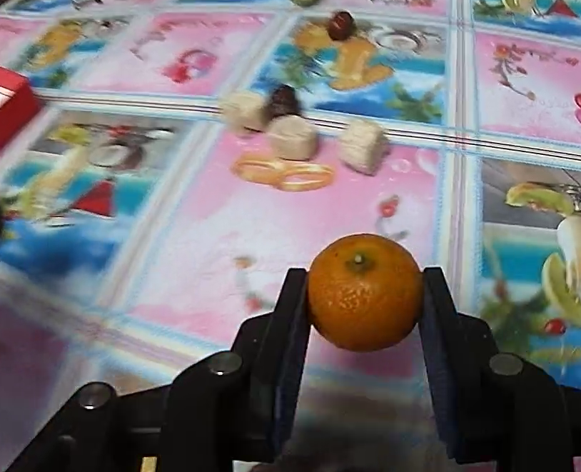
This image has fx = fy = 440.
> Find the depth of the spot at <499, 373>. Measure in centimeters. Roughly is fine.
The spot at <499, 373> sits about 7 cm away.
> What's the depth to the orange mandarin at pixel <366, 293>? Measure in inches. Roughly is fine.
It's roughly 4 in from the lens.
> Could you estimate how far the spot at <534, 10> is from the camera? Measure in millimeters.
Estimated at 308 mm.
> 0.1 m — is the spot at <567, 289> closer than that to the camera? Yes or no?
no
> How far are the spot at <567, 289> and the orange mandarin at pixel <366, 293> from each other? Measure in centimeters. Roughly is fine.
They're about 12 cm apart.
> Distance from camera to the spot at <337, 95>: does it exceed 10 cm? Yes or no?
yes
